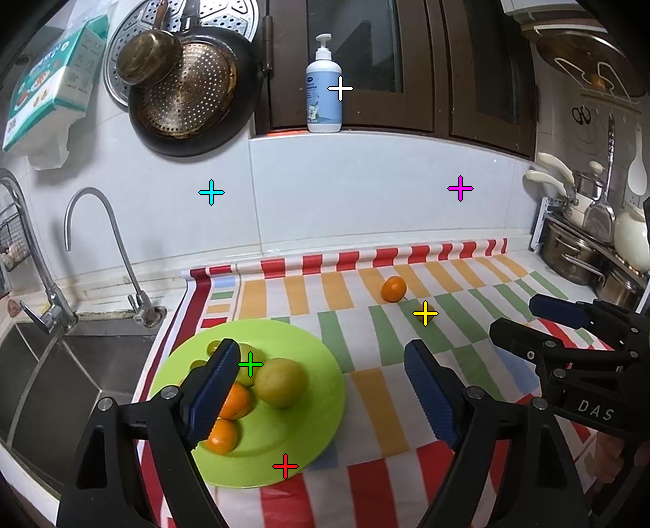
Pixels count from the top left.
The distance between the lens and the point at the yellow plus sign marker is three hundred thirty-three millimetres.
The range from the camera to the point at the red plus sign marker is one hundred sixty-six millimetres.
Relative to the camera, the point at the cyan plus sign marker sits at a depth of three hundred seventy-four millimetres.
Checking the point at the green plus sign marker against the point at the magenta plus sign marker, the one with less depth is the point at the green plus sign marker.
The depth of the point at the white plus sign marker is three hundred thirty-one millimetres.
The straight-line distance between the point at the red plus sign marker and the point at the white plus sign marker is five hundred six millimetres.
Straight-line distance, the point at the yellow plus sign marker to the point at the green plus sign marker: two hundred forty-three millimetres.
